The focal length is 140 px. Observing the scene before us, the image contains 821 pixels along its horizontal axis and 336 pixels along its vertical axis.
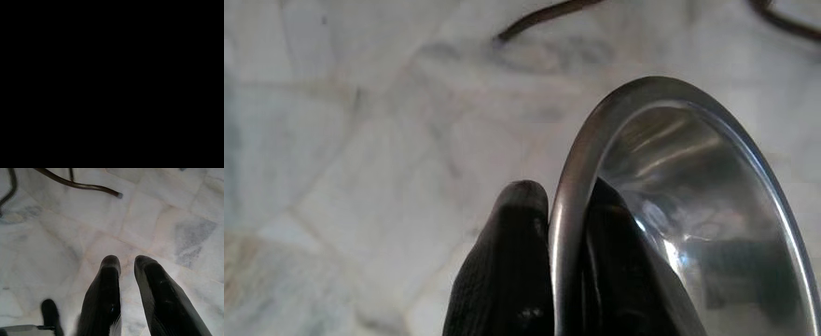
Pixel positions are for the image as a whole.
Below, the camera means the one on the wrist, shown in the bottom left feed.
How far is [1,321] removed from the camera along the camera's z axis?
2.162 ft

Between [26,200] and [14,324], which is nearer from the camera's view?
[14,324]

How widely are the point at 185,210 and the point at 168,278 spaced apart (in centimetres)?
72.6

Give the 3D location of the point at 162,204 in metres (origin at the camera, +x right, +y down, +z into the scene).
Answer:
(0.250, -0.234, 0.698)

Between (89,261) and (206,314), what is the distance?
0.567m

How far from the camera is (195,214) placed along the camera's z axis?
2.226ft

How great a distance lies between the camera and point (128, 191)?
28.09 inches

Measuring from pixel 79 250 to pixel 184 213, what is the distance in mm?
539

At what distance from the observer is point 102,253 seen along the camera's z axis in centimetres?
67.1

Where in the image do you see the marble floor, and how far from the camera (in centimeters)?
(69, 237), 69.6 centimeters

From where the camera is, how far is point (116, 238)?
67.8cm

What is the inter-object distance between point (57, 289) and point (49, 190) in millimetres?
558

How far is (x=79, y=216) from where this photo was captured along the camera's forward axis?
71.7 cm

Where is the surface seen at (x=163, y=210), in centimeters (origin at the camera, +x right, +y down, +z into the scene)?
(25.0, -20.2, 69.0)

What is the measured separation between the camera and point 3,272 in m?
0.695

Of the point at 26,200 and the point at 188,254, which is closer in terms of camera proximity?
the point at 188,254

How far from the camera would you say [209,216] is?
673 millimetres
